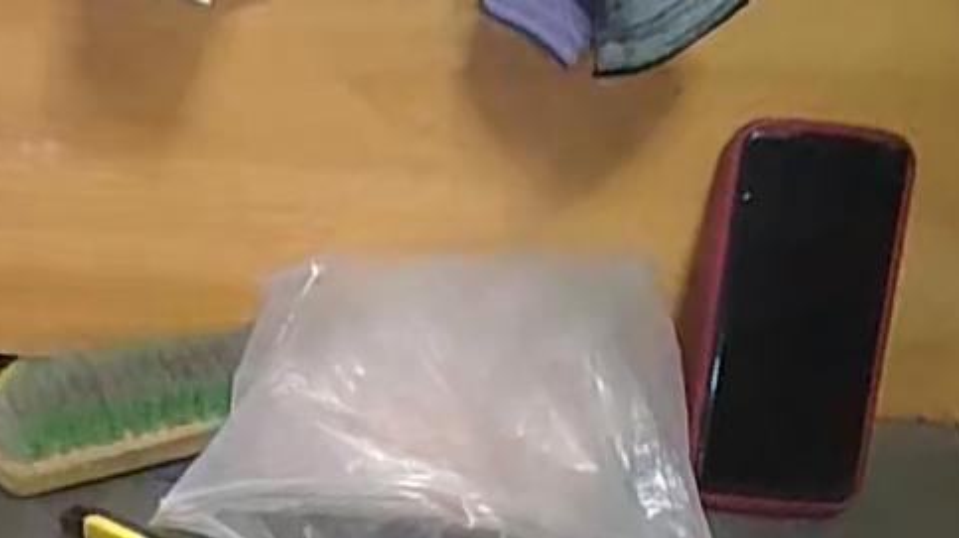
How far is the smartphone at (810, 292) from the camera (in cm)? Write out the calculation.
Edges: (817, 121), (749, 514)
True size across the line of sight ~ 17.5 cm
Size in pixels = sqrt((817 - 749)**2 + (514 - 121)**2) = 399 px
Focal length ~ 1120 px
Distance = focal length * true size / size in pixels = 1120 * 17.5 / 399 = 49.1 cm
